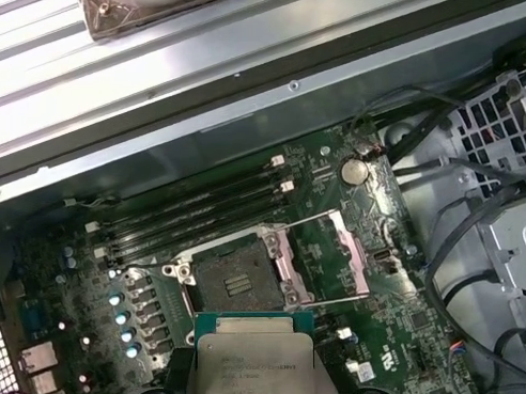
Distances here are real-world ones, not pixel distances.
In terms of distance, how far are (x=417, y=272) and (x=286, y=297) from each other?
0.337 feet

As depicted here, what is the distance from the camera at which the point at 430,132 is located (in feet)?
1.19

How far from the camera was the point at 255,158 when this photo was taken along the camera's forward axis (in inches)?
13.04

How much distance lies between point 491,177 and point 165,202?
247mm

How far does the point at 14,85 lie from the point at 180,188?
7.04 inches

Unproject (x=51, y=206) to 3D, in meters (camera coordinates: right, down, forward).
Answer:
(-0.140, 0.006, 0.271)

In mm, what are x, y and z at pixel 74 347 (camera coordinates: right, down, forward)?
(-144, 115, 311)

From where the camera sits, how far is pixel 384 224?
33.5cm

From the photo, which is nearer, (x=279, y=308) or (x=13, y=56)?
(x=279, y=308)

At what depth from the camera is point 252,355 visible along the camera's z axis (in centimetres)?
15.3

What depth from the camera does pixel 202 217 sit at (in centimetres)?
32.6

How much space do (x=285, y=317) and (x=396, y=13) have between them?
12.00 inches

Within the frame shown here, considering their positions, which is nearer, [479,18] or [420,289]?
[479,18]

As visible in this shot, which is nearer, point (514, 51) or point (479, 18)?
point (479, 18)

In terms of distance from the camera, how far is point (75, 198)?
0.28m

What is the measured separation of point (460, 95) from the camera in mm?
335

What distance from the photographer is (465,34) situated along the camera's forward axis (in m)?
0.19
